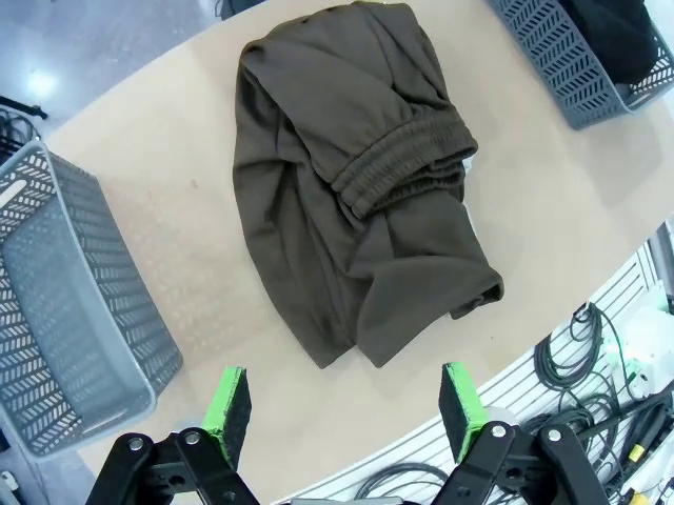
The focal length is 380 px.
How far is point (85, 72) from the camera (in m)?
1.230
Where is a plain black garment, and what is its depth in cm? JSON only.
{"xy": [354, 141], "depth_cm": 34.9}
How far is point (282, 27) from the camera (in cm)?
36.9
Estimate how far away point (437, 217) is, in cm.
39.3
